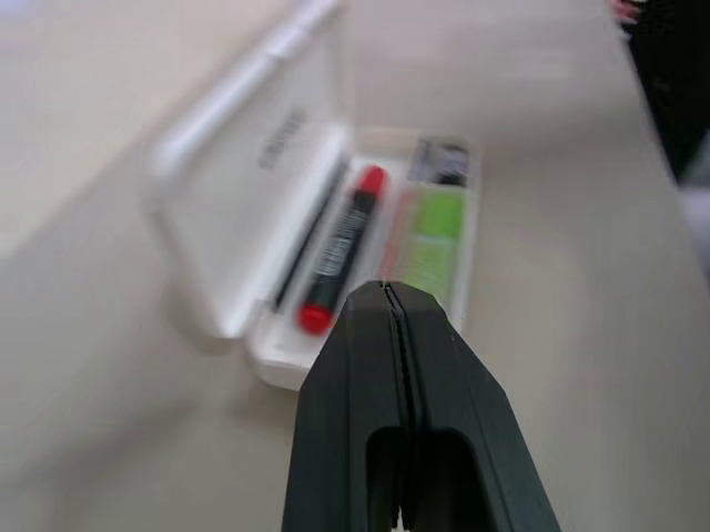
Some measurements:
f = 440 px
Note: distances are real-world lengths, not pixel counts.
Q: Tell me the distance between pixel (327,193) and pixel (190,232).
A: ~4.5 inches
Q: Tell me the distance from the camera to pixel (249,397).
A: ~6.7 inches
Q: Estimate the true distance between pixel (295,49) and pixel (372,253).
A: ~3.9 inches
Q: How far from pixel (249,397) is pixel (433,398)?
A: ~4.9 inches
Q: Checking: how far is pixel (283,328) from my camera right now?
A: ~7.3 inches
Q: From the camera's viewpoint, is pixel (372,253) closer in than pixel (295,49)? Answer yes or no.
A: No
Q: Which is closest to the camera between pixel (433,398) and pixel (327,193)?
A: Pixel (433,398)
